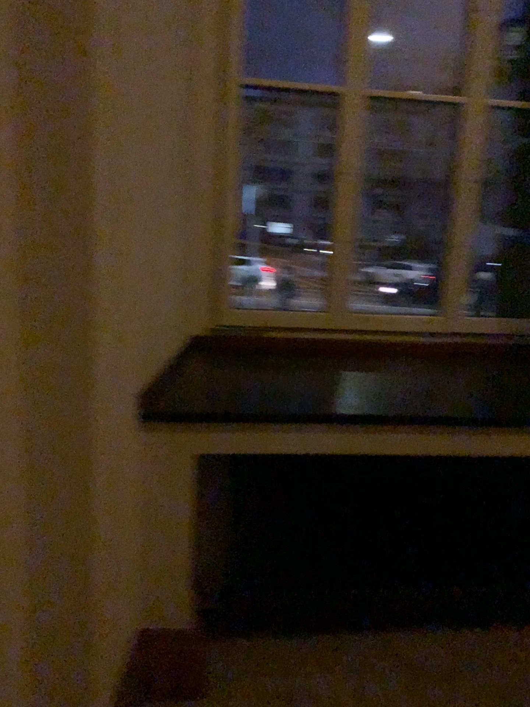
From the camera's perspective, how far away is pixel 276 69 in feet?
8.18

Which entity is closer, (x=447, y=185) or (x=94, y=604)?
(x=94, y=604)

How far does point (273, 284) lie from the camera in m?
2.67

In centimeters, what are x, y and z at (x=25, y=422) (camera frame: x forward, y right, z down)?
(117, -48, 15)

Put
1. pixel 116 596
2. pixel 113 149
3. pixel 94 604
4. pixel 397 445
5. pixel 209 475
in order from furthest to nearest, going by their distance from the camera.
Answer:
1. pixel 209 475
2. pixel 397 445
3. pixel 116 596
4. pixel 94 604
5. pixel 113 149

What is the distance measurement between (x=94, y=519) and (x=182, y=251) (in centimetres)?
133

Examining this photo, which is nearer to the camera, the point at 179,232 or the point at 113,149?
the point at 113,149

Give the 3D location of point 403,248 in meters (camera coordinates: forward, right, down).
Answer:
(2.73, 0.65, -0.45)

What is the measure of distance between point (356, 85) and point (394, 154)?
34cm

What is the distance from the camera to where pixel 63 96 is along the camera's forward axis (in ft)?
3.71

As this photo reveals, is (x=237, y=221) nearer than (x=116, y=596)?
No

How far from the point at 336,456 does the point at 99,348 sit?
895mm

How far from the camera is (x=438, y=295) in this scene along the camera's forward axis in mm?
2783

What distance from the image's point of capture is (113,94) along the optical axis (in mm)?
1342

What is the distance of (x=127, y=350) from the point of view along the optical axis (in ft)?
5.36

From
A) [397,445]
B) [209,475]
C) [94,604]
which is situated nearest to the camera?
[94,604]

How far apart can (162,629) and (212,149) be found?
187 centimetres

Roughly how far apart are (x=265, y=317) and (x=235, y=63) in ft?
3.57

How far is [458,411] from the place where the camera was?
1.88 metres

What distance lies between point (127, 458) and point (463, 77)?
2179 mm

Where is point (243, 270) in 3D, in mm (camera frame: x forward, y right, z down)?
(2645, -95, -338)

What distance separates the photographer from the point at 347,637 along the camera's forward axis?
2098mm

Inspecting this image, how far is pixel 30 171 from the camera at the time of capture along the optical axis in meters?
1.09
